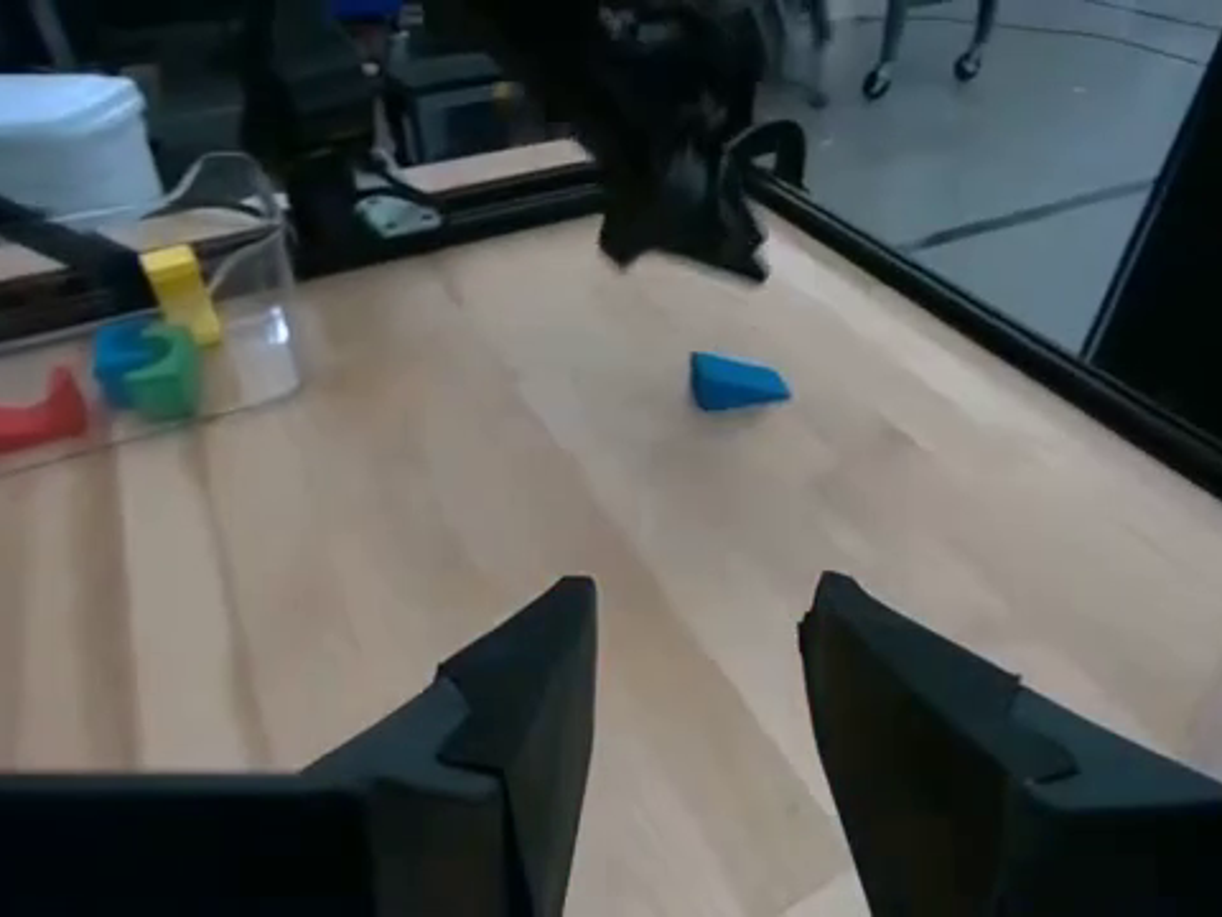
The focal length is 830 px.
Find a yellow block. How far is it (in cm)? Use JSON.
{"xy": [171, 266], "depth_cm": 53.4}
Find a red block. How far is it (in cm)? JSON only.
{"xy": [1, 429], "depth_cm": 48.4}
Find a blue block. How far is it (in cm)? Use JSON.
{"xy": [731, 383], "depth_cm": 50.8}
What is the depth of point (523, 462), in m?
0.481
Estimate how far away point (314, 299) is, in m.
0.630
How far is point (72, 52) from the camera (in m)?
2.201
